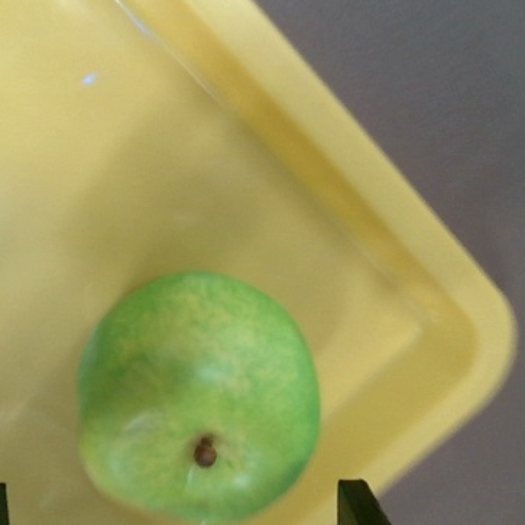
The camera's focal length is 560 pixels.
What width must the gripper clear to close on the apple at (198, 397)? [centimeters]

7.6 cm

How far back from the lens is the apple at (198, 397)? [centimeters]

15.8 cm

